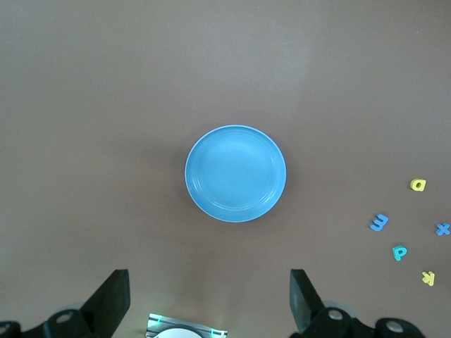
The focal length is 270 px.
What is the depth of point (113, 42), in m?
0.501
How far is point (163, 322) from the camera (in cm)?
66.1
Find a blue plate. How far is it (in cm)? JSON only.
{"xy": [235, 170], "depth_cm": 55.1}
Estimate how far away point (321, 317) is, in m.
0.104
